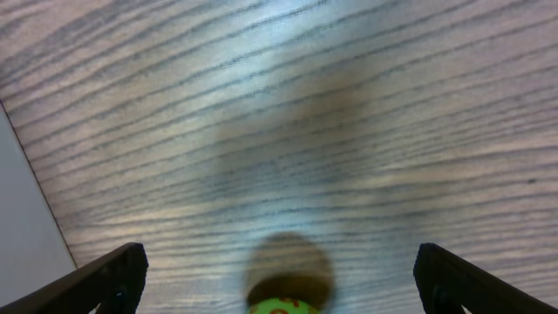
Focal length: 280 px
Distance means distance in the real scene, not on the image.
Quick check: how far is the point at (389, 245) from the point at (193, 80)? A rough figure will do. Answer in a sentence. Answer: The distance is about 14cm.
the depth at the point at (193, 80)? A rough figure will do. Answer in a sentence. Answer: I'd say 15cm.
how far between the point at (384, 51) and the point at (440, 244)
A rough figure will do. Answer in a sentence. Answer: I'd say 11cm.
